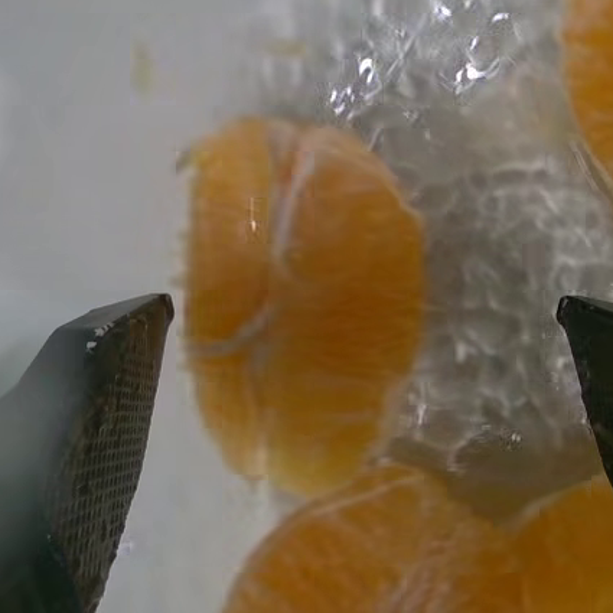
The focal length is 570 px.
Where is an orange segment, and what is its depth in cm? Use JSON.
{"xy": [306, 245], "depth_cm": 10.0}
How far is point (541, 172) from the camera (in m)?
0.11
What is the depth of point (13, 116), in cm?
13.3
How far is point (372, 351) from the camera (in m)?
0.10
